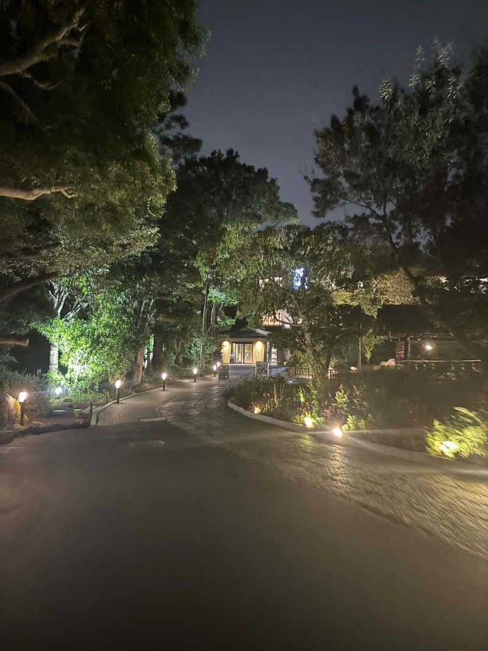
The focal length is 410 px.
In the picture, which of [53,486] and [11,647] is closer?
[11,647]

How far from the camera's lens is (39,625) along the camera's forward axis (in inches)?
122

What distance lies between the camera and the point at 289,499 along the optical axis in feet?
19.2

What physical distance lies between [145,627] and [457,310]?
44.1 feet

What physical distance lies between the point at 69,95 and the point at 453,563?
9706 millimetres

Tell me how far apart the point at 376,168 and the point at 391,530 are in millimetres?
12115

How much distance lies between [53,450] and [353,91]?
1390cm

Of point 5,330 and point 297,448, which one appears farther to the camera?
point 5,330

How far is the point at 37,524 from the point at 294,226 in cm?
1269

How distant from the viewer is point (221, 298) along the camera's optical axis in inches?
1379

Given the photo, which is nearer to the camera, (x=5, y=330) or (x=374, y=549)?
(x=374, y=549)

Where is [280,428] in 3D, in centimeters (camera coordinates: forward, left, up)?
(1228, -112, -311)

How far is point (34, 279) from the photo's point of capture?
1355 centimetres

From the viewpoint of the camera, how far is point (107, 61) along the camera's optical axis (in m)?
7.89

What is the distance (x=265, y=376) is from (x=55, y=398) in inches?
483

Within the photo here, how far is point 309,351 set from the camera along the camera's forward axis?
1591cm

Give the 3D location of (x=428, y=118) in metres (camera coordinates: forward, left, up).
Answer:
(11.73, -5.34, 6.00)

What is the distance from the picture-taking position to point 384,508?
18.0 ft

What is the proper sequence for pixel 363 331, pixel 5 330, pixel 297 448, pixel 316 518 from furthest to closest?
pixel 5 330 → pixel 363 331 → pixel 297 448 → pixel 316 518

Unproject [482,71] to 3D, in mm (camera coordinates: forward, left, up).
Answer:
(11633, -6854, 7301)

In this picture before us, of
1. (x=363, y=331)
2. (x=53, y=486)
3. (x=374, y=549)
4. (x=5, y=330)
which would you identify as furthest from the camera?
(x=5, y=330)

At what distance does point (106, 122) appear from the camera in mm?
8195

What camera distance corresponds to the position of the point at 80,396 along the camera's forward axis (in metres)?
18.2
